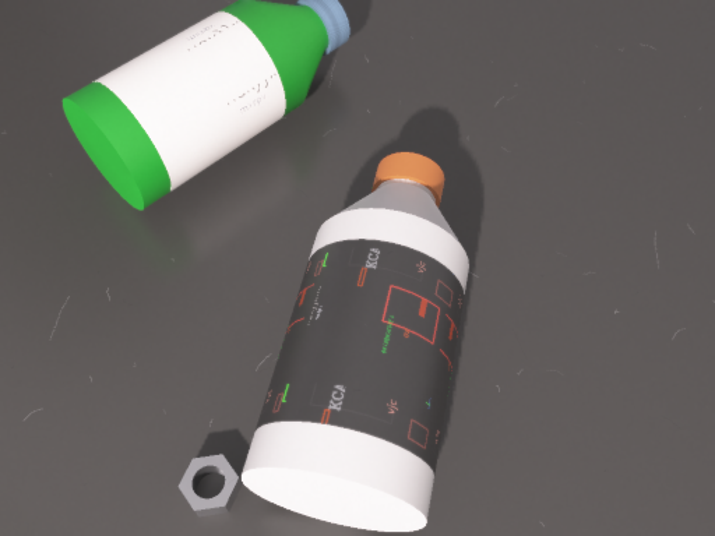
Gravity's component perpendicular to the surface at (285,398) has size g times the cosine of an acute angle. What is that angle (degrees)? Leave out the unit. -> 42
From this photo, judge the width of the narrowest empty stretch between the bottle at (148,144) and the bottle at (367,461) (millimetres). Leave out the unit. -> 63
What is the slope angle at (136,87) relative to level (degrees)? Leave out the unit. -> 7
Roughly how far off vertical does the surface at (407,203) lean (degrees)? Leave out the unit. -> 56
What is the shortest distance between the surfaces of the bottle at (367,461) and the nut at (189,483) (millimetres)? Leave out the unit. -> 12
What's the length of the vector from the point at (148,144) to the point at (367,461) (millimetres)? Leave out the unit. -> 168
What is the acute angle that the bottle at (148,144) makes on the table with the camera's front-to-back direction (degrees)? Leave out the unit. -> 45
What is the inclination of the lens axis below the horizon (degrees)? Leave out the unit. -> 58
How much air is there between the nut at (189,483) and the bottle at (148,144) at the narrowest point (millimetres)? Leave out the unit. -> 117
